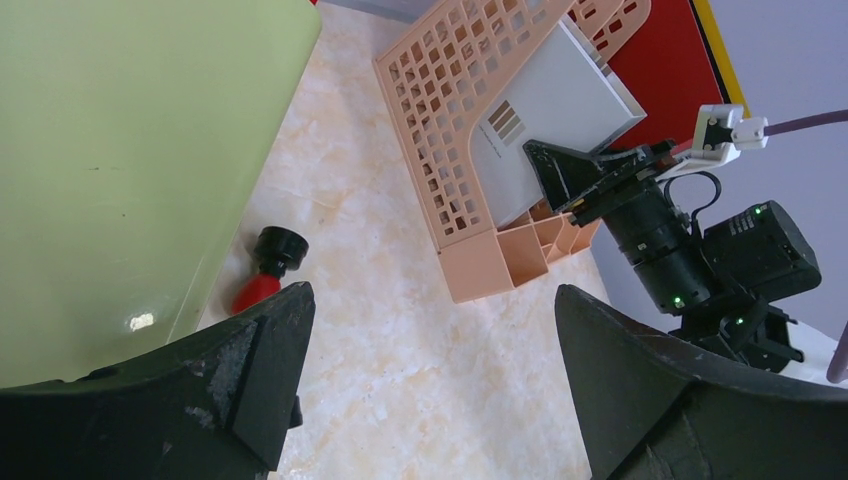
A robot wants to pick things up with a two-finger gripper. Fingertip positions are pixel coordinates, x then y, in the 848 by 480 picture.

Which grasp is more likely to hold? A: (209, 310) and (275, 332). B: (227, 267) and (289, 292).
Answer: B

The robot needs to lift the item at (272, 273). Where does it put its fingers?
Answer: [[239, 241], [295, 281]]

